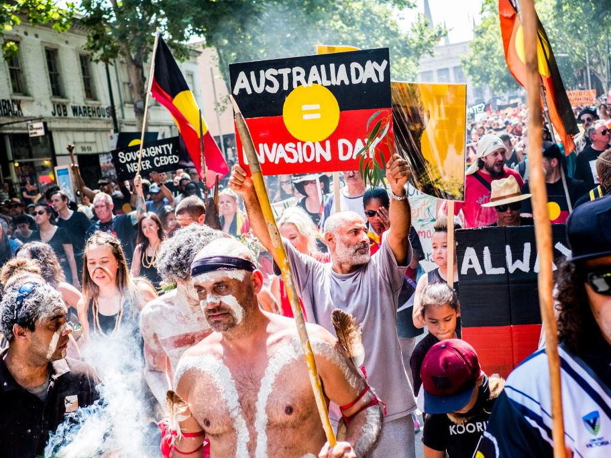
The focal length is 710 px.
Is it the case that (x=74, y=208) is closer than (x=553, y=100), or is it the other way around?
(x=553, y=100)

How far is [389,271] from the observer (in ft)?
13.1

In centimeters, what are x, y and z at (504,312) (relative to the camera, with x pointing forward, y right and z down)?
(394, 110, 46)

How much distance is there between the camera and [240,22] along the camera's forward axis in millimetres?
20459

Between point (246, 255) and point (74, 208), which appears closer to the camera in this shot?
point (246, 255)

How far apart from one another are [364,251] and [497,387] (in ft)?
3.57

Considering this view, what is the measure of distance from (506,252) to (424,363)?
1.05 meters

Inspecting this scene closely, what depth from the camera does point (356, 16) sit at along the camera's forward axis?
3265cm

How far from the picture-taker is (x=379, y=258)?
4.05m

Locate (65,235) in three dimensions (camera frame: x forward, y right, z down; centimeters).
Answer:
(906, -305, 9)

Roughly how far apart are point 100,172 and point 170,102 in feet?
70.7

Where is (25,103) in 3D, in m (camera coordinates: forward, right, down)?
(23.94, -9.39, -4.20)

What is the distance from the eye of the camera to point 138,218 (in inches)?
320

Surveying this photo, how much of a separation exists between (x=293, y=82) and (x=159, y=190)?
661 cm

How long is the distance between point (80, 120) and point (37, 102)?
2.72 meters

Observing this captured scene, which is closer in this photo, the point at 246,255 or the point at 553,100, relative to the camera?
the point at 246,255

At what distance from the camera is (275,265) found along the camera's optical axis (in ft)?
15.5

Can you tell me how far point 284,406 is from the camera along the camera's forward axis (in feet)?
9.18

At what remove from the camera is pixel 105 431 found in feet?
11.7

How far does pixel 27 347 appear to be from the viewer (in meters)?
3.41

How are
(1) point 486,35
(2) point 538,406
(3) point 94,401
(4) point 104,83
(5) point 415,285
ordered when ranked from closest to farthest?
(2) point 538,406
(3) point 94,401
(5) point 415,285
(4) point 104,83
(1) point 486,35

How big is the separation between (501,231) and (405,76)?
45.7 m

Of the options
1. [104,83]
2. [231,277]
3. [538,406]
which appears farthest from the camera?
[104,83]
